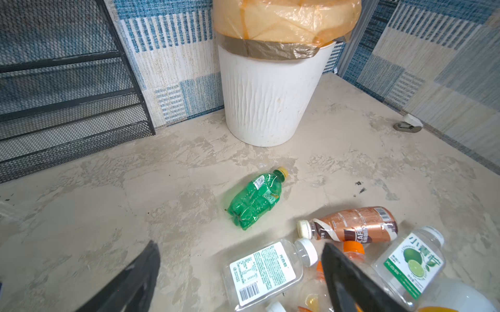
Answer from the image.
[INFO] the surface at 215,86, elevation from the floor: 2.4 inches
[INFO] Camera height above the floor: 14.2 inches
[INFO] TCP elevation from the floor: 10.1 inches
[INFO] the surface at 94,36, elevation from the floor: 8.9 inches
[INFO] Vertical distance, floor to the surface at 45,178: 0.0 inches
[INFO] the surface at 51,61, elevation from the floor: 7.9 inches
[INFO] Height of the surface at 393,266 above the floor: 1.6 inches
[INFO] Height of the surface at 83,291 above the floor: 0.0 inches
